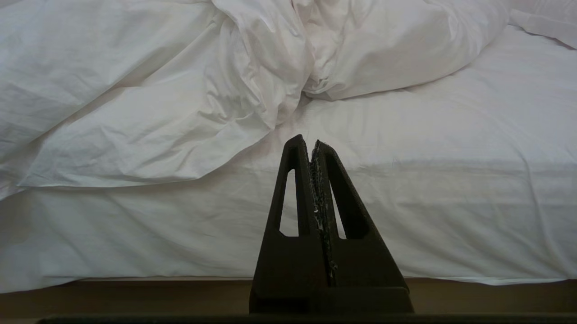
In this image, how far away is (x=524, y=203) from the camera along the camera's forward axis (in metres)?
0.39

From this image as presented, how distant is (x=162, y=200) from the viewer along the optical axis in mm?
406

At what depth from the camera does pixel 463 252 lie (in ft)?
1.44

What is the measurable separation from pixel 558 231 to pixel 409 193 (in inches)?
9.24

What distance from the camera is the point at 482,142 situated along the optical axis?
1.271ft

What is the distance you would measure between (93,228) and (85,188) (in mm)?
71

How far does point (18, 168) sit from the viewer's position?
14.62 inches

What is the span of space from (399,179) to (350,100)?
0.471 feet

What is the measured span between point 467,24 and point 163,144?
539mm

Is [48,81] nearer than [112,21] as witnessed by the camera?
Yes

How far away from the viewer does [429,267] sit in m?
0.46

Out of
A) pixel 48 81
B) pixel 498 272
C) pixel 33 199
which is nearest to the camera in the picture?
pixel 48 81

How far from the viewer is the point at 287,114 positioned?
39.2 cm

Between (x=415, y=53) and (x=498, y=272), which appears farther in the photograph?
(x=498, y=272)

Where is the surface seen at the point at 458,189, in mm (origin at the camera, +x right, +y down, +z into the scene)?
(226, 33, 386)

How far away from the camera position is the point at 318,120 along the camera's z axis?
1.366 feet

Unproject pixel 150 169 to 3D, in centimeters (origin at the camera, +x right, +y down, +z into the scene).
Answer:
(-16.9, 0.6, 35.7)

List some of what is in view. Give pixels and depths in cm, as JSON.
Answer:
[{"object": "bed", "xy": [451, 180], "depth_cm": 38.2}]
